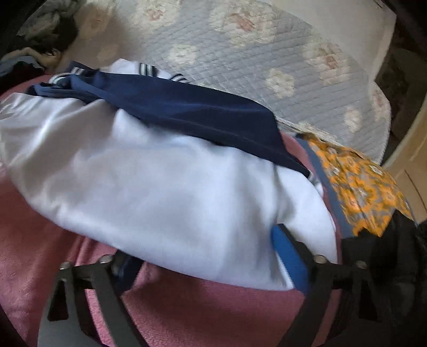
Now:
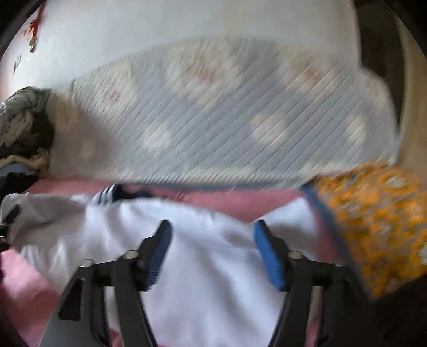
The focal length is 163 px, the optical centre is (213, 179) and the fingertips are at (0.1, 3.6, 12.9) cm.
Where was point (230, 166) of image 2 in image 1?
[240, 95]
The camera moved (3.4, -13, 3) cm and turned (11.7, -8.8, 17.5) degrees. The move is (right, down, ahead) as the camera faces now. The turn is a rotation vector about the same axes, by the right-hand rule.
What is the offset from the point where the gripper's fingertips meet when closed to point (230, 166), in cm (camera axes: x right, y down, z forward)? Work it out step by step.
In image 1: (240, 95)
Lens distortion: too large to triangulate
Estimated depth ≈ 38.5 cm
Right of the camera = (x - centre x) * depth / focal length = (230 - 213) * 38.5 / 163 = 4.0 cm
Down from the camera = (y - centre y) * depth / focal length = (166 - 179) * 38.5 / 163 = -3.1 cm
From the fingertips = (right, down, depth) - fingertips = (4.0, -3.1, 38.5) - (0.1, 3.6, 12.9) = (3.9, -6.7, 25.6) cm
Would closing now pinch that exact spot? no
